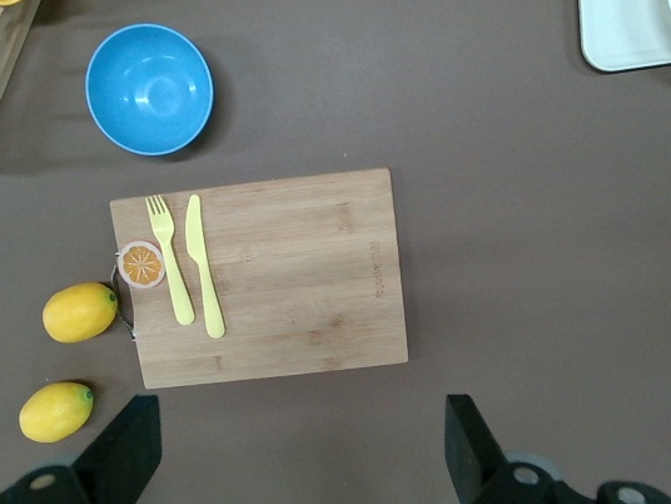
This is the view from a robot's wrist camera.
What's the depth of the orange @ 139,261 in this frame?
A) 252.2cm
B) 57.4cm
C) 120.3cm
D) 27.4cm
B) 57.4cm
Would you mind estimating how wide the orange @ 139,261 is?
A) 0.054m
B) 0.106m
A) 0.054m
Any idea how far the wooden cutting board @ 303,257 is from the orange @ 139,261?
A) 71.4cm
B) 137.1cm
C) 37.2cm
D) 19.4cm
D) 19.4cm
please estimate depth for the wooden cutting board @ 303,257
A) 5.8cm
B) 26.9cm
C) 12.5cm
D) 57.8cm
D) 57.8cm
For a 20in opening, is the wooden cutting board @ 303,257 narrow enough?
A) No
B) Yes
B) Yes
